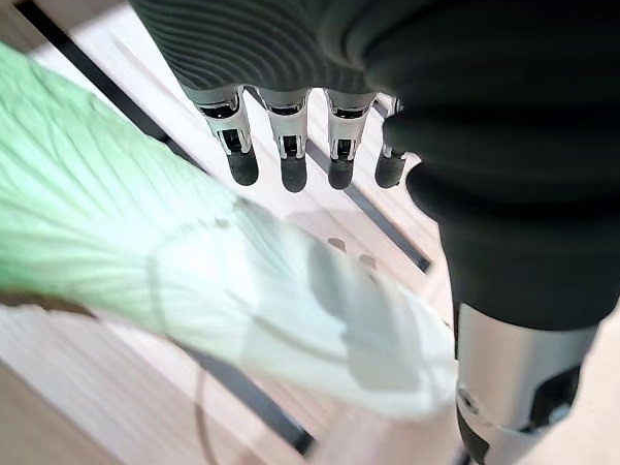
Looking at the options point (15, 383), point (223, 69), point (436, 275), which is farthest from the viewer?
point (436, 275)

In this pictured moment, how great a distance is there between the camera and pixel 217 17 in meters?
0.07

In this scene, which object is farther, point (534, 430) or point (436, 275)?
point (436, 275)

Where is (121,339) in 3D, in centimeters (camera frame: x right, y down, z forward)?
(-11.0, 6.3, 19.1)

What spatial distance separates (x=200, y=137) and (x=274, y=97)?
138 mm

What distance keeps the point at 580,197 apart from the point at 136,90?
0.27 meters

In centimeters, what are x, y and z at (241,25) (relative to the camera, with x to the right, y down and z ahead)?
(-1.4, -4.3, 7.1)

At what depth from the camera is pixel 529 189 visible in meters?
0.06

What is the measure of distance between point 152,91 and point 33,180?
10.2cm

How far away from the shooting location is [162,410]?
0.19 m

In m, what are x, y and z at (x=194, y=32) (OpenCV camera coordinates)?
(-0.025, -0.043, 0.075)

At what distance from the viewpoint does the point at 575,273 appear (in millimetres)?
60

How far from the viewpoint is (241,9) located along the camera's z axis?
67mm

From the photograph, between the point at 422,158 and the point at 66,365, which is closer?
the point at 422,158

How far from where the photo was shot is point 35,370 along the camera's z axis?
6.78 inches

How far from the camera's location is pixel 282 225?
214mm

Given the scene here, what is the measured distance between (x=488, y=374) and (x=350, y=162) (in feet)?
0.38

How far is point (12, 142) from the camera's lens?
0.609 feet

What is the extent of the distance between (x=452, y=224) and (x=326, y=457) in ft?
0.66

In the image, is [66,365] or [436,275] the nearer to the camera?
[66,365]

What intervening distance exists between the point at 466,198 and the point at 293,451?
8.24 inches

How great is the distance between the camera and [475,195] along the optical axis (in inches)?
2.58

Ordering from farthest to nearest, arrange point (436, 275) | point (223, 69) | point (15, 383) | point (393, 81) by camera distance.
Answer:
1. point (436, 275)
2. point (15, 383)
3. point (223, 69)
4. point (393, 81)
